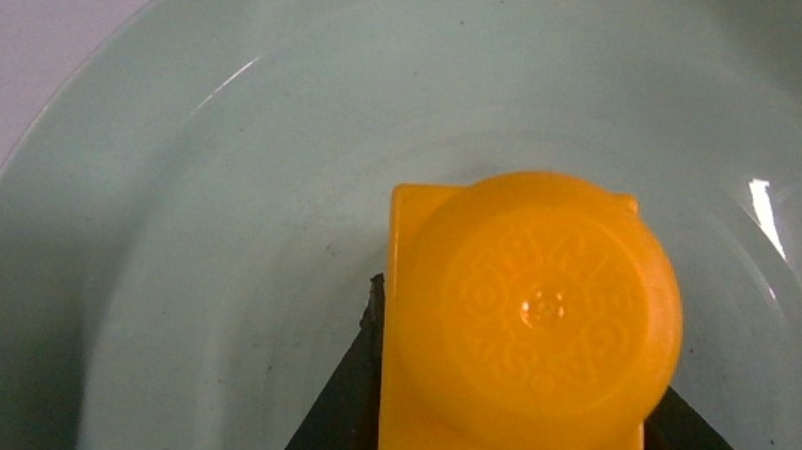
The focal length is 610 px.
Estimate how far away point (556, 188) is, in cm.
6.6
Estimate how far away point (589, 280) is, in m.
0.063
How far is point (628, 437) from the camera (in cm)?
6.6
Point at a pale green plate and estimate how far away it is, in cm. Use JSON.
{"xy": [206, 216], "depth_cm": 11.0}
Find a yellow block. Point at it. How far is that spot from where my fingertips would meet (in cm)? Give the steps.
Where the fingertips would meet: at (478, 348), depth ≈ 10.0 cm
Yellow block: at (532, 350), depth ≈ 6.1 cm
Forward = object depth - fingertip depth = 6.1 - 10.0 = -3.9 cm
Right of the fingertips ≈ 0.2 cm
Down from the fingertips ≈ -0.8 cm
Distance = √(forward² + right² + down²) = √((-3.9)² + 0.2² + (-0.8)²) = 4.0 cm
